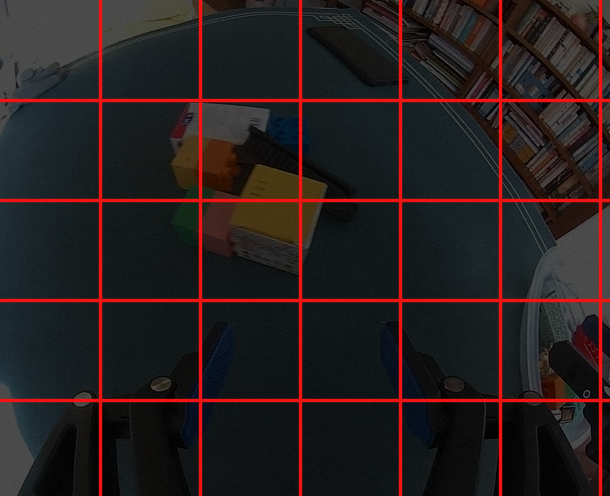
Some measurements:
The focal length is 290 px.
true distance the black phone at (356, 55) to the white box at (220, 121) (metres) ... 0.242
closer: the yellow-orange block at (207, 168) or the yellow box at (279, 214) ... yellow box
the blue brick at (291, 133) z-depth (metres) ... 0.224
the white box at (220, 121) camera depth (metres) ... 0.212
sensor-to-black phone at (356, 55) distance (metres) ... 0.327
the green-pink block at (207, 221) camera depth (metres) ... 0.171
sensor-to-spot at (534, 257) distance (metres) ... 0.253
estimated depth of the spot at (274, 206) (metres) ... 0.156
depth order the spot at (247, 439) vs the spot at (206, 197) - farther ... spot at (206, 197)
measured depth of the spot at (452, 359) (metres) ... 0.187
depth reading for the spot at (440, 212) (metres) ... 0.245
